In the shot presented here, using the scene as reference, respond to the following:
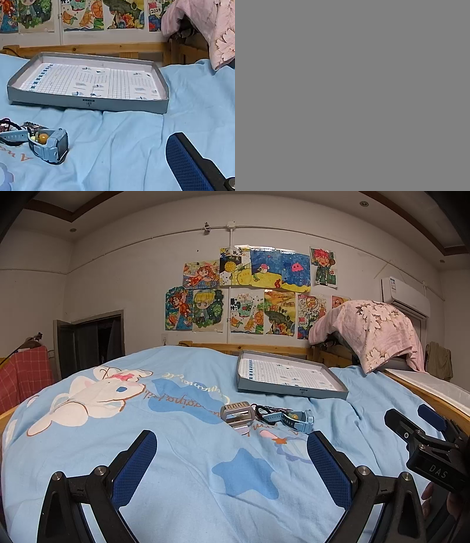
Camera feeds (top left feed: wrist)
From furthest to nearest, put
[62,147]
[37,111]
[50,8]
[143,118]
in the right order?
1. [50,8]
2. [37,111]
3. [143,118]
4. [62,147]

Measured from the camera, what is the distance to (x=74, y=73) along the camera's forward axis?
23.12 inches

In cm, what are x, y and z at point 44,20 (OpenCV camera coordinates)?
(-45.5, -47.6, 131.1)

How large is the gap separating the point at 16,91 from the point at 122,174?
11.54 inches

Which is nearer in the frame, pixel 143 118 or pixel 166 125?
pixel 166 125

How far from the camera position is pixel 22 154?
0.282 metres

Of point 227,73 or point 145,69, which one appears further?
point 145,69

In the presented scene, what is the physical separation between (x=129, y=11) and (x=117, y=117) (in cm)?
104.5

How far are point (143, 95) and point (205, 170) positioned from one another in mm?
438

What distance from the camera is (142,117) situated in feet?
1.342

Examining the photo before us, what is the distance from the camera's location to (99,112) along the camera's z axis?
1.479 ft

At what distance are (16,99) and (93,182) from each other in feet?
0.915

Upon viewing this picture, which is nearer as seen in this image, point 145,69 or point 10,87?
point 10,87

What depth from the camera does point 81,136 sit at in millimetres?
354

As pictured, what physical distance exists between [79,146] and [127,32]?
1.111 meters

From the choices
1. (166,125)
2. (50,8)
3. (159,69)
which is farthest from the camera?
(50,8)

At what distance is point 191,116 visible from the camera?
1.247ft

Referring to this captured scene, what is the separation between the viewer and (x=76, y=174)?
0.272 m

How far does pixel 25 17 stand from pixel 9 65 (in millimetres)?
910

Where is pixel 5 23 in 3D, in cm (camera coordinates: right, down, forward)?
(-73.7, -47.9, 131.5)

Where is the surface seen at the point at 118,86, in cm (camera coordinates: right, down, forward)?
(0.3, -2.2, 54.7)

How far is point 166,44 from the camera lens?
4.300 feet

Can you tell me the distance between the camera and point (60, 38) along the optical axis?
4.415 ft
